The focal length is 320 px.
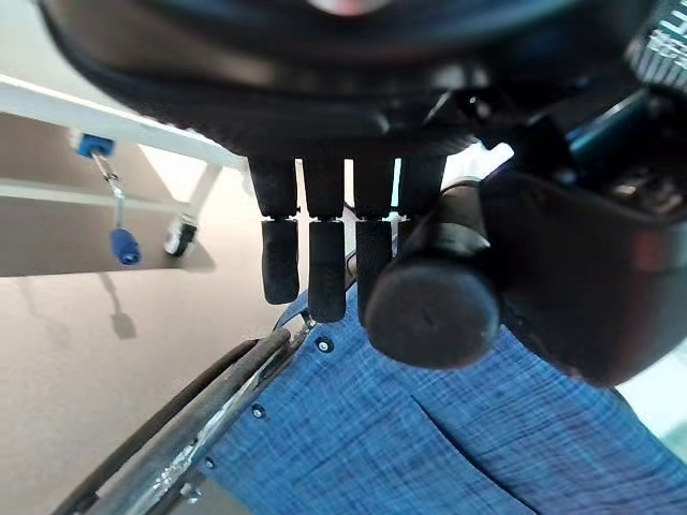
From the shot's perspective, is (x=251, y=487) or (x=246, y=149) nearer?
(x=246, y=149)

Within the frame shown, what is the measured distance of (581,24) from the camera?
0.042 meters

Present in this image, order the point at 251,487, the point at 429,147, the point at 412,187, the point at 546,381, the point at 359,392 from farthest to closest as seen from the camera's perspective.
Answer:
1. the point at 251,487
2. the point at 359,392
3. the point at 546,381
4. the point at 412,187
5. the point at 429,147

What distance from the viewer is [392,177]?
0.108m

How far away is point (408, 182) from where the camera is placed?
110 millimetres

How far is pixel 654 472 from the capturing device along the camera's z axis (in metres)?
0.198

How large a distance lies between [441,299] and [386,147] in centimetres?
3.8

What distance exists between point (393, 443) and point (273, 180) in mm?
232

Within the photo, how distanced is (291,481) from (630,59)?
15.75 inches

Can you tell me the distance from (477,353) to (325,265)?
0.070 m

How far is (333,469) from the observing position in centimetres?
31.1

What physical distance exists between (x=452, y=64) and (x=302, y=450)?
1.140ft

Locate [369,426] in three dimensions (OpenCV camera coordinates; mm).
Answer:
(10, 135, 280)

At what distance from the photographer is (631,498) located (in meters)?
0.201

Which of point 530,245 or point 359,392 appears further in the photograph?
point 359,392

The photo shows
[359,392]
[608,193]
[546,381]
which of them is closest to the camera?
[608,193]

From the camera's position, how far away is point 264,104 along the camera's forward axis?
0.055m

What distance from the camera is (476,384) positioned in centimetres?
20.5

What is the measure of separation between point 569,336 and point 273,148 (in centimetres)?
7.8

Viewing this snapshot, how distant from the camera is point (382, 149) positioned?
0.255 feet

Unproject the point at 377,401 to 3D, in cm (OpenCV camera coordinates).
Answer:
(1.6, 11.1, 27.2)

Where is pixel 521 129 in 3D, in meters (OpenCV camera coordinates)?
(0.031, -0.026, 0.061)

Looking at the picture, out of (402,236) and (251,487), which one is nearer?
(402,236)
